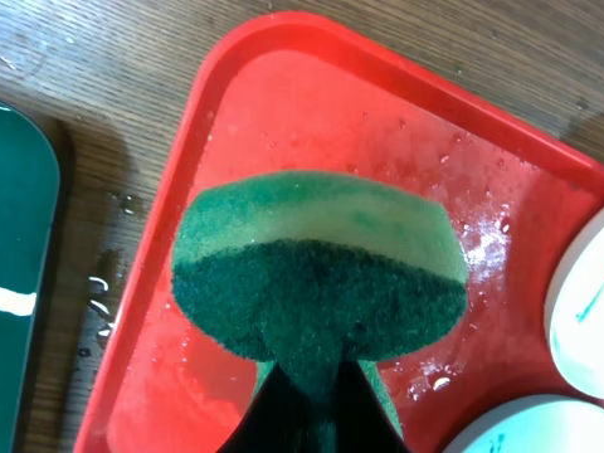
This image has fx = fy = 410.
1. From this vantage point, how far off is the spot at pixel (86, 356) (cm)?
Approximately 23 centimeters.
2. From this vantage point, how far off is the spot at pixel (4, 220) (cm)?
Approximately 20 centimeters.
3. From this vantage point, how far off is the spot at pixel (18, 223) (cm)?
Approximately 20 centimeters.
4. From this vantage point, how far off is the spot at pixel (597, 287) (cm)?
Approximately 26 centimeters.
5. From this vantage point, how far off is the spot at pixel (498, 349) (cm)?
Approximately 27 centimeters.
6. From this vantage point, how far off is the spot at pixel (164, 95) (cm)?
Approximately 20 centimeters.
